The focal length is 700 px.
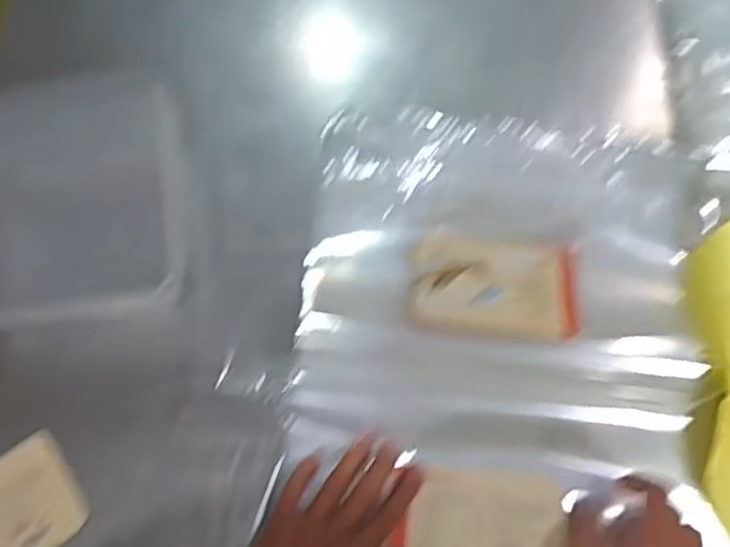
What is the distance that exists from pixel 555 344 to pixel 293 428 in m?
0.218

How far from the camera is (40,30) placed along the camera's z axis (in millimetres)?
685

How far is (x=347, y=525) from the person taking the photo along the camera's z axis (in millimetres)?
528

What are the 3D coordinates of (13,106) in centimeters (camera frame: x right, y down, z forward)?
(-31.0, -14.7, 59.5)

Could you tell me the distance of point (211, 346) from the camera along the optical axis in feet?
1.977

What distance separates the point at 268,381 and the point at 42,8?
0.457m

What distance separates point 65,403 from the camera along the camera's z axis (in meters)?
0.584

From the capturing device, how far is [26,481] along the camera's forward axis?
1.843 feet

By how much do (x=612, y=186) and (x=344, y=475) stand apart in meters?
0.336

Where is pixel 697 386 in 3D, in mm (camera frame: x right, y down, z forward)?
(259, 88, 563)

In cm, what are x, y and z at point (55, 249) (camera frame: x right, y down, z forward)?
(-29.7, -2.3, 65.5)

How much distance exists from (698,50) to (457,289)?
1.140ft

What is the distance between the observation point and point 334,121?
65.9 cm

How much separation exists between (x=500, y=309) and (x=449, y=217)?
108 millimetres

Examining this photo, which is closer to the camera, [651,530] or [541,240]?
[651,530]

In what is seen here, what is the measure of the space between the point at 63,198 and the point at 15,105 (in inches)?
3.78

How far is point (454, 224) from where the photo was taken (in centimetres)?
63.3

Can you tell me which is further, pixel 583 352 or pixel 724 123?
pixel 724 123

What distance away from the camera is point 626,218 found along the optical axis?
622 millimetres

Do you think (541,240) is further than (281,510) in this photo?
Yes

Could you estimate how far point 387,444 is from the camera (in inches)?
22.31
